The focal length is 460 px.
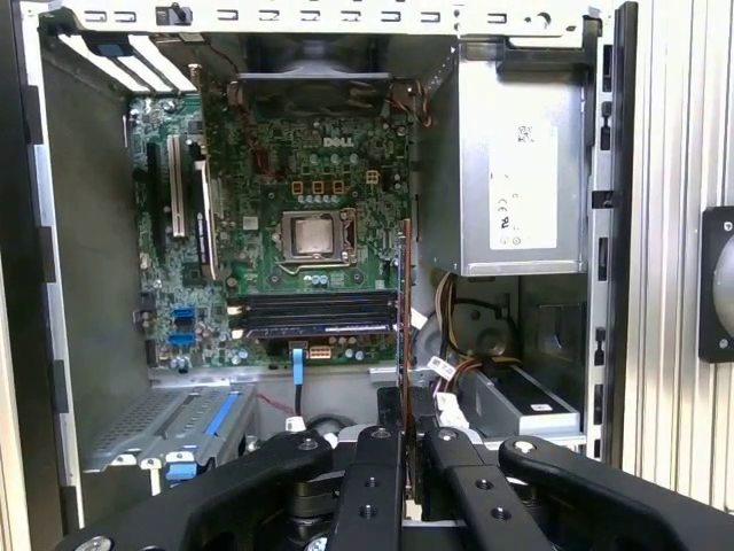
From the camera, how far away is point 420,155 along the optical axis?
40.8 centimetres

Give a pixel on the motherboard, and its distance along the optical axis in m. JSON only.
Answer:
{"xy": [311, 173], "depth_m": 0.408}

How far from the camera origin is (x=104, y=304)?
34.6 cm

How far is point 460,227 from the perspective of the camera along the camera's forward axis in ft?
0.917

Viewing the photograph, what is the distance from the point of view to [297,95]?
30.5 cm

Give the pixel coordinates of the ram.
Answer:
(405,311)

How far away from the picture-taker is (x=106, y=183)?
358 mm

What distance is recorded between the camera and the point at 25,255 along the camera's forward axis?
24.9 centimetres

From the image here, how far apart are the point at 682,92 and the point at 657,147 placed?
0.057m

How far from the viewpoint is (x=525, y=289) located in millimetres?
429

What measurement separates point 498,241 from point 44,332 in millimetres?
272

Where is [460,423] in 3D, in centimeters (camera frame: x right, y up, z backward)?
(6.4, -9.9, -31.5)

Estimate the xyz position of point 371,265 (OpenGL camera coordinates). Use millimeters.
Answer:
(3, 13, -419)

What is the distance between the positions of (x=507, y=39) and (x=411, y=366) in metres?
0.288

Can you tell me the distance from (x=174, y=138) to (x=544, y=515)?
0.389 m

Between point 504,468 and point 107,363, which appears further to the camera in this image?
point 107,363

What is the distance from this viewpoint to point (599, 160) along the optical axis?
0.269m

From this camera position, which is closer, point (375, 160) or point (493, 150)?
point (493, 150)

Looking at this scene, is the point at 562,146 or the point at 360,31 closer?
the point at 360,31
